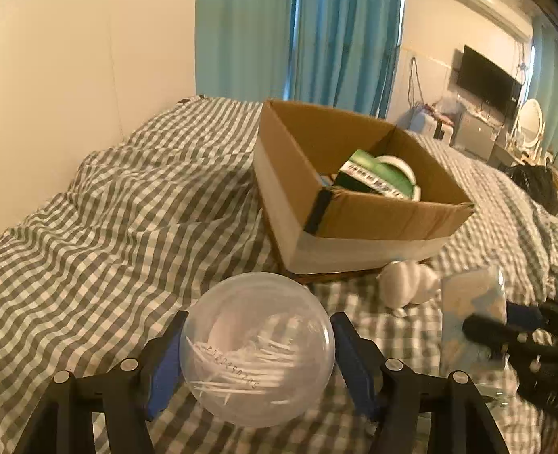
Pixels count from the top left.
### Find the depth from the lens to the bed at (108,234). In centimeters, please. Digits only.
25.2

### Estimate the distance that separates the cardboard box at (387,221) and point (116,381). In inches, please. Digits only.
7.5

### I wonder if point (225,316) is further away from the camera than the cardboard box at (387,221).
no

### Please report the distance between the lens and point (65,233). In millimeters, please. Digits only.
237

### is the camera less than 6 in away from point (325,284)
no

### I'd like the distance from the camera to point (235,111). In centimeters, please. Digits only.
57.4

